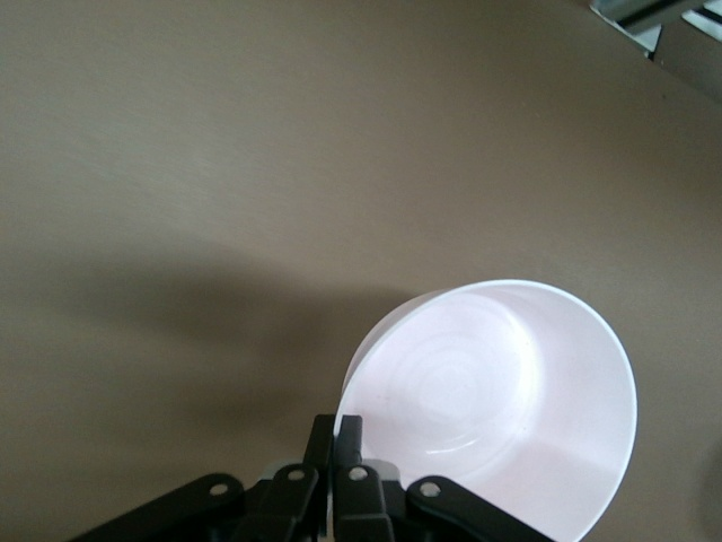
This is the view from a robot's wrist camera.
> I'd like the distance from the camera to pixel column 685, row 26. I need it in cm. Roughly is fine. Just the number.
33
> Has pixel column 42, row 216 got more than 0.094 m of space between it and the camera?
yes
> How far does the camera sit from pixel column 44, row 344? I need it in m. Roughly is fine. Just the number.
0.22
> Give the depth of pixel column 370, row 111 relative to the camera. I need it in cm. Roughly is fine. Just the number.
26
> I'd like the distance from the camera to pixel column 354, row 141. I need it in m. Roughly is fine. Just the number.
0.26
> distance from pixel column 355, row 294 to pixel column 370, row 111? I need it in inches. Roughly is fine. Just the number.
4
